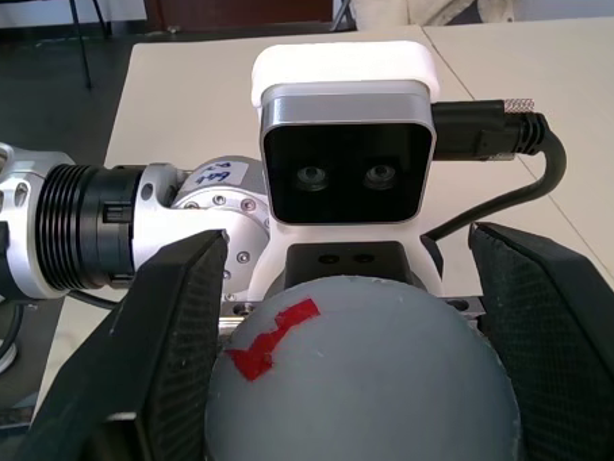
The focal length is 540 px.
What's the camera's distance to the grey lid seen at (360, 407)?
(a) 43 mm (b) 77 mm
(b) 77 mm

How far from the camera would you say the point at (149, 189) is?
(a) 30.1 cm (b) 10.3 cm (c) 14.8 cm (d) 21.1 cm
(d) 21.1 cm

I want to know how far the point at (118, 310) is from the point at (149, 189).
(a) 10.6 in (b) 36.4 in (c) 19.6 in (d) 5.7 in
(d) 5.7 in

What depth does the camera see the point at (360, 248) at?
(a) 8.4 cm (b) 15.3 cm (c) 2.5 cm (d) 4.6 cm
(b) 15.3 cm

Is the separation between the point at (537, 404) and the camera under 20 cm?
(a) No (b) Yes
(b) Yes

